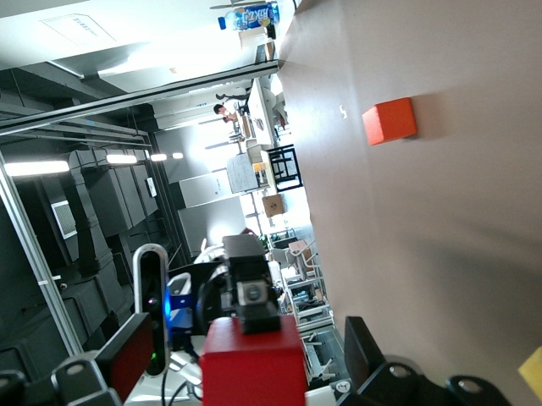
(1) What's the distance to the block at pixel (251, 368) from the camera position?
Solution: 14.9 centimetres
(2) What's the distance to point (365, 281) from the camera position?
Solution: 83.3 centimetres
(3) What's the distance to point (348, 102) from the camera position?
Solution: 64.8 centimetres
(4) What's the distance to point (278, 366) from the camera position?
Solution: 14.9 centimetres
